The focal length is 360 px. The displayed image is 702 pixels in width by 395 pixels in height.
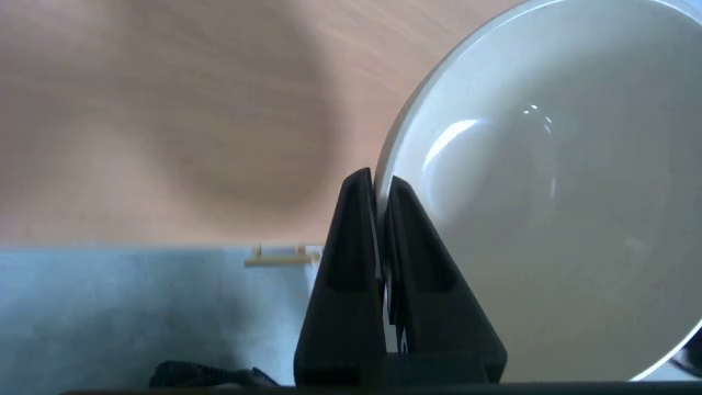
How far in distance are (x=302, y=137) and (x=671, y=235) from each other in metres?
0.182

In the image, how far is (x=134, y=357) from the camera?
0.754m

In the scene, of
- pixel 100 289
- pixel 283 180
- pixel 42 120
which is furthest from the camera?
pixel 100 289

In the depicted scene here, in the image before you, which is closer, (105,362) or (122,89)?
(122,89)

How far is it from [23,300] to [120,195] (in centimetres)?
72.8

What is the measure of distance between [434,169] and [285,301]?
0.918 metres

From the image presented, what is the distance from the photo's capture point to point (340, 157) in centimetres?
22.6

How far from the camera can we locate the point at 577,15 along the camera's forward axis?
0.401ft

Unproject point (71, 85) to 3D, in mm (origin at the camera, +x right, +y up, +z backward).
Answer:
(-109, 46, -139)

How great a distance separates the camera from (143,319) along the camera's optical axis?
2.516ft

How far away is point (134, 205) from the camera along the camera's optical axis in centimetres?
14.4

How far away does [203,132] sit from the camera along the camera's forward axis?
17.0 centimetres

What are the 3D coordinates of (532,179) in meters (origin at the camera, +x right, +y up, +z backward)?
(0.085, 0.010, -0.166)

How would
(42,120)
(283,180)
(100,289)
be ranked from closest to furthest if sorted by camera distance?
(42,120)
(283,180)
(100,289)

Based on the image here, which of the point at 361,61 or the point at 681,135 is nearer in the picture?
the point at 681,135

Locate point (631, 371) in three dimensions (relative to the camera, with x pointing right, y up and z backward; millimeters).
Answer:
(112, -68, -140)

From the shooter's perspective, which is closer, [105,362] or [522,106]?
[522,106]

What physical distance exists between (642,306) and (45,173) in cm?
24.1

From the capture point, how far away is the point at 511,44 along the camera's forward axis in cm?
12.7

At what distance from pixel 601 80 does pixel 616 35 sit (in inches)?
0.74

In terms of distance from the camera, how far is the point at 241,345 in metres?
0.910

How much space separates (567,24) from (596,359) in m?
0.132

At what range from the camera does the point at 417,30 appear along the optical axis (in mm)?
325
